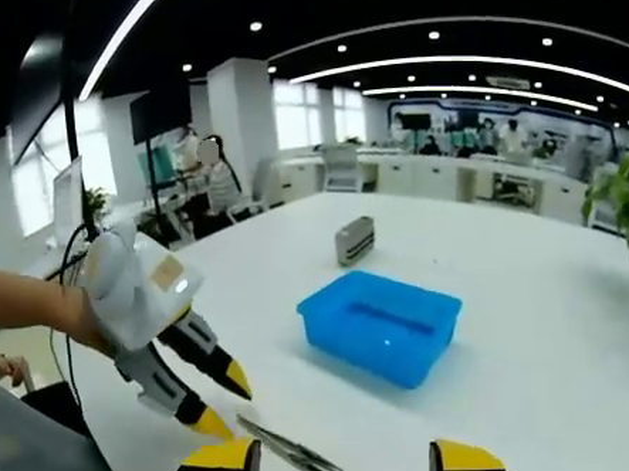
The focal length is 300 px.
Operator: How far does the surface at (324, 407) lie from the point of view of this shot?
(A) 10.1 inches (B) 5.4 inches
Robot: (A)
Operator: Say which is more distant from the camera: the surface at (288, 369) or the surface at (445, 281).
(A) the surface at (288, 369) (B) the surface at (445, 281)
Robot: (B)
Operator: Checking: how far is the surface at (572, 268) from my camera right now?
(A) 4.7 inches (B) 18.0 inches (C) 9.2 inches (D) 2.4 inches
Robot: (B)
